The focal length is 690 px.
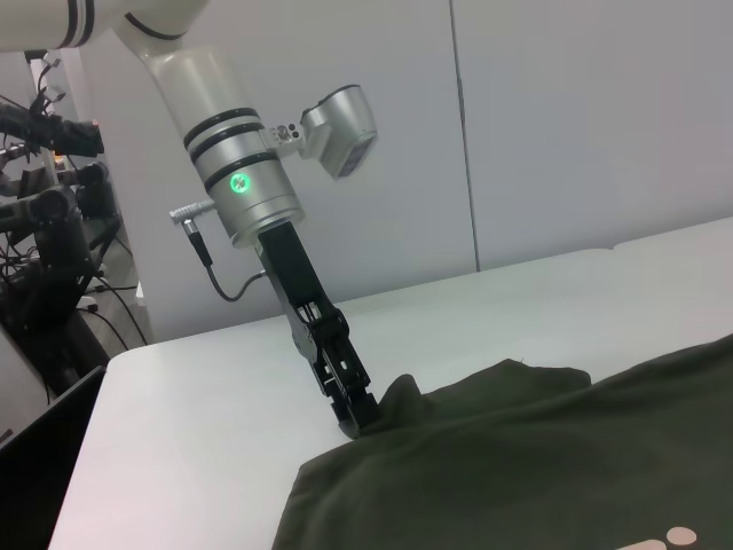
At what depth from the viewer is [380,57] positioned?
0.783 meters

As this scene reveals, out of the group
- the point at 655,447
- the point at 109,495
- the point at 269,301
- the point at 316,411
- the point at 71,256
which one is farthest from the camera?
the point at 71,256

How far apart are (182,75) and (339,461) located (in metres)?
0.275

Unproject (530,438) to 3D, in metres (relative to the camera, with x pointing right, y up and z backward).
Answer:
(0.103, -0.105, -0.455)

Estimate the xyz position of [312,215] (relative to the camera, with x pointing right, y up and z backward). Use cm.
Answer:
(-7.2, 7.3, -81.9)

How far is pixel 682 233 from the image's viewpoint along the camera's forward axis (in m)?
0.872

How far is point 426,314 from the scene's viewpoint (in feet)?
2.410

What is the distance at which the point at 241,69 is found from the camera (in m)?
0.761

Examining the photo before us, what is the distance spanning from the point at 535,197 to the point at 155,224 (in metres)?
0.455

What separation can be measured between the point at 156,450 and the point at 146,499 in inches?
2.64

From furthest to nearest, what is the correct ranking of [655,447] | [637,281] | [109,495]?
[637,281]
[109,495]
[655,447]

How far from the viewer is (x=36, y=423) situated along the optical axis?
24.68 inches

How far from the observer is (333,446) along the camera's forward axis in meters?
0.506

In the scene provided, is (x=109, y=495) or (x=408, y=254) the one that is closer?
(x=109, y=495)

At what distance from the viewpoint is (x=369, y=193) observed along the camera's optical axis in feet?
2.702

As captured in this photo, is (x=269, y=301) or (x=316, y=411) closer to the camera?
(x=316, y=411)

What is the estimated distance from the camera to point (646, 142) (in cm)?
86.8

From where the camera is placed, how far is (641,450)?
1.403 feet

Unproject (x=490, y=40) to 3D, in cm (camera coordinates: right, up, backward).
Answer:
(13.5, 27.2, -80.0)

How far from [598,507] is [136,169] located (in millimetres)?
597

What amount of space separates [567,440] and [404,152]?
456mm

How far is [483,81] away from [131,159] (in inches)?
16.10

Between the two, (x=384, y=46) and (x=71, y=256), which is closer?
(x=384, y=46)
